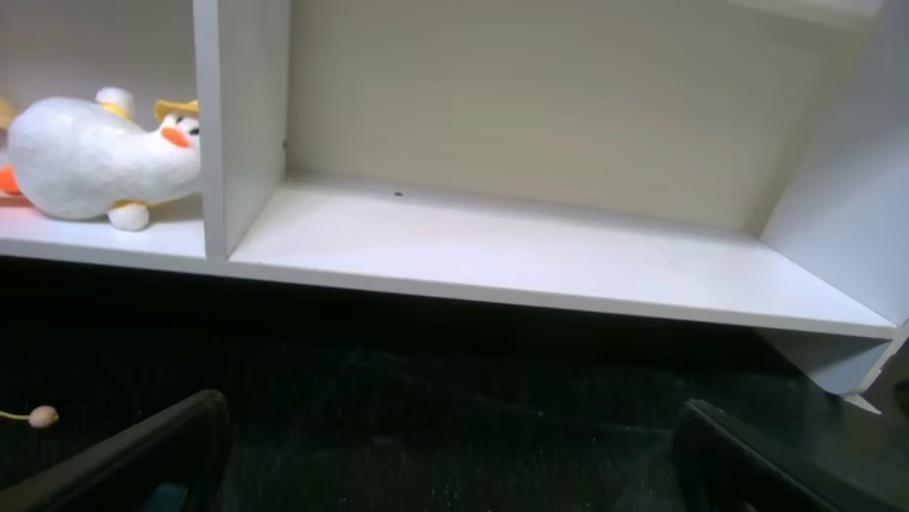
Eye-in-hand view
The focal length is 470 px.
**Question:** Looking down from my wrist, is the white plush duck off to my left? Write 1 for yes and 0 for no.
**Answer:** 1

**Question:** Along the gripper's pointing direction, how far is the fingertip plane from the white plush duck in millimeters?
**Answer:** ~193 mm.

